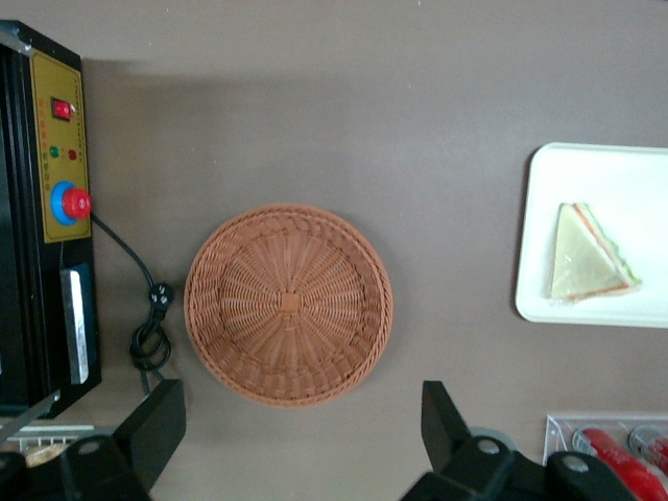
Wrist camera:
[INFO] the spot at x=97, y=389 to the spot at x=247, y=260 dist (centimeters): 33
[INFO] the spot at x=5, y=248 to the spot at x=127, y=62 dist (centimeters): 30
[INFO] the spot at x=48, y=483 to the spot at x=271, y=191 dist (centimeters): 52
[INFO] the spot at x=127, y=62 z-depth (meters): 0.57
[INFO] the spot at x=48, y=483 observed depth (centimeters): 10
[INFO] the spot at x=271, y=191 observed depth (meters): 0.60
